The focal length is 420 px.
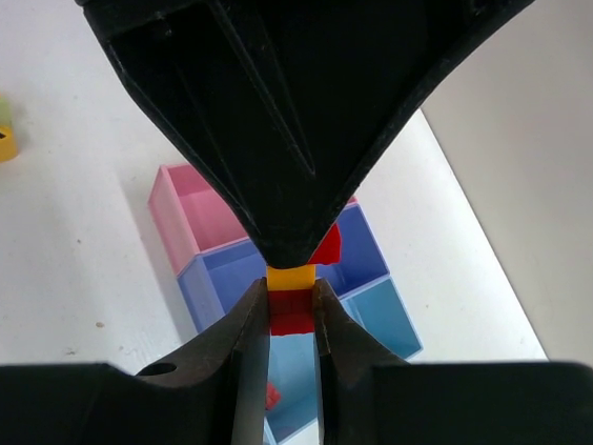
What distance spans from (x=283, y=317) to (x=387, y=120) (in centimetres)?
7.8

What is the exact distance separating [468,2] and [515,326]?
571 millimetres

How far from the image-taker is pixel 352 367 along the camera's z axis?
0.072 metres

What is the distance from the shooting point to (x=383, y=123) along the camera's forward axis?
0.295 ft

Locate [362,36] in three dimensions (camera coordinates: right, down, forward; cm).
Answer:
(1.3, -3.5, 8.0)

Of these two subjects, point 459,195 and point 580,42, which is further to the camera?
point 459,195

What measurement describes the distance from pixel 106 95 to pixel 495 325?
1.707 ft

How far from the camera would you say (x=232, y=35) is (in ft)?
0.250

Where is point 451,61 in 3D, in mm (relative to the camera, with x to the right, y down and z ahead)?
(28, -29, 75)

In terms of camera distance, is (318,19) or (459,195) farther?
(459,195)

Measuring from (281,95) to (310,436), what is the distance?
35.8cm

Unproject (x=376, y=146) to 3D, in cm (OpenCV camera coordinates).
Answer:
(1.8, -1.7, 9.3)

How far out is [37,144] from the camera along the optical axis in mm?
352

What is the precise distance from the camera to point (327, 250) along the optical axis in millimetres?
135

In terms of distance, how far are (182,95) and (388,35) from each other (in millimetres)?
43

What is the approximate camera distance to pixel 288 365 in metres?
0.379

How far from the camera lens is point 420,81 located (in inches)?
3.16

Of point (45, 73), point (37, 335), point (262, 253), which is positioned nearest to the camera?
point (262, 253)

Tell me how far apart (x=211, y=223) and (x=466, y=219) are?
1.178ft

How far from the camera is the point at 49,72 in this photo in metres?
0.379

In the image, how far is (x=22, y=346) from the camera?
30.0 cm

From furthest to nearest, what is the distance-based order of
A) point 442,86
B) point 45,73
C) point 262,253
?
1. point 442,86
2. point 45,73
3. point 262,253

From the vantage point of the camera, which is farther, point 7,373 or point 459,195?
point 459,195
